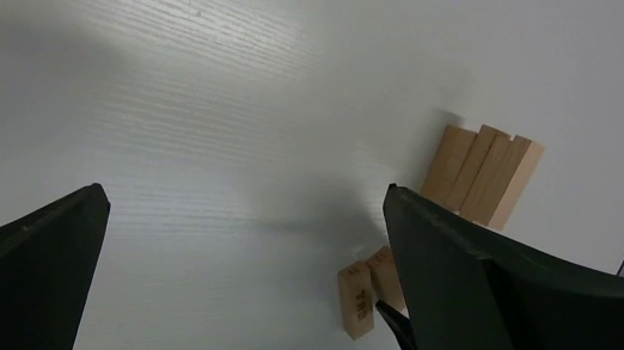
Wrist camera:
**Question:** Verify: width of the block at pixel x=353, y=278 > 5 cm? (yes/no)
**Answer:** No.

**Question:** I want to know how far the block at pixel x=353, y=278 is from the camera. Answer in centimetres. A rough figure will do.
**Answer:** 40 cm.

